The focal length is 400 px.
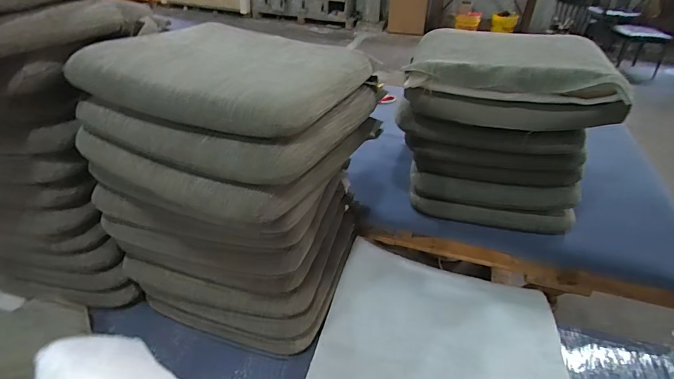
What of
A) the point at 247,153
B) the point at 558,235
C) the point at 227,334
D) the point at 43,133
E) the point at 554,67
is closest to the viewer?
the point at 247,153

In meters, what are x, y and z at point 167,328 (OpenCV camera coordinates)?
(-0.409, 0.334, 0.957)

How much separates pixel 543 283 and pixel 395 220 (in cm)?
43.8

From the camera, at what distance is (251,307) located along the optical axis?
33.17 inches

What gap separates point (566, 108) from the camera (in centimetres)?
83.6

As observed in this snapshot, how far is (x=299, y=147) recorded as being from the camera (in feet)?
1.94

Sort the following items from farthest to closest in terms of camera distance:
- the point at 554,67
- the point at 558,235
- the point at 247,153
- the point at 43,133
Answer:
the point at 558,235 > the point at 554,67 > the point at 43,133 > the point at 247,153

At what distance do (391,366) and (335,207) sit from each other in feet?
1.29

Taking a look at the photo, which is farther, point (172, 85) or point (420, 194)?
point (420, 194)

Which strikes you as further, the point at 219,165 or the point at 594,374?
the point at 594,374

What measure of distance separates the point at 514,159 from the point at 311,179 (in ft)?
1.87

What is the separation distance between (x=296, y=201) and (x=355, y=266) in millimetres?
461

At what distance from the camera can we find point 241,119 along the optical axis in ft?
1.81

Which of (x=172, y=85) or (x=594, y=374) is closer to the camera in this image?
(x=172, y=85)

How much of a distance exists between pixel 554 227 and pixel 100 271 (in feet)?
3.72

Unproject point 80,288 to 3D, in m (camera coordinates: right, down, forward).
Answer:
(-0.623, 0.240, 0.968)

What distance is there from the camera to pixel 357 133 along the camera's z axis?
79.0 centimetres

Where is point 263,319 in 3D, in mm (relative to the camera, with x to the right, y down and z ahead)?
(-156, 278, 850)

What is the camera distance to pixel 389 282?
1.03 meters

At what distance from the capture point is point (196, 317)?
942 mm

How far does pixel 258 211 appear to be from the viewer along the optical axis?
1.931 feet

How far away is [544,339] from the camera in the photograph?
0.95m

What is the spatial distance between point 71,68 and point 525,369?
105.9 centimetres
